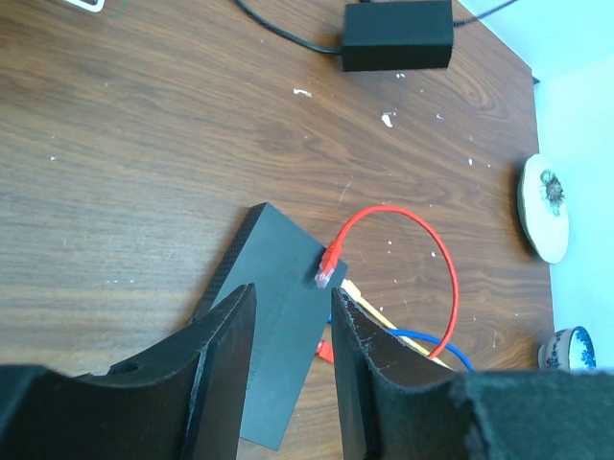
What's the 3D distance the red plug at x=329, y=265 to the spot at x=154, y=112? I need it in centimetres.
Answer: around 17.7 centimetres
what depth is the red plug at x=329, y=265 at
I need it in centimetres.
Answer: around 30.8 centimetres
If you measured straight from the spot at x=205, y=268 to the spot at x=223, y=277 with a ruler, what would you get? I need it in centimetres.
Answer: around 2.2 centimetres
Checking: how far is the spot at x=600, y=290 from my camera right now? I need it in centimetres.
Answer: around 66.4 centimetres
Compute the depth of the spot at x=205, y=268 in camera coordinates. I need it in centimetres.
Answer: around 28.1 centimetres
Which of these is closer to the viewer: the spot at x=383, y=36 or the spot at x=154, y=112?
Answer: the spot at x=154, y=112
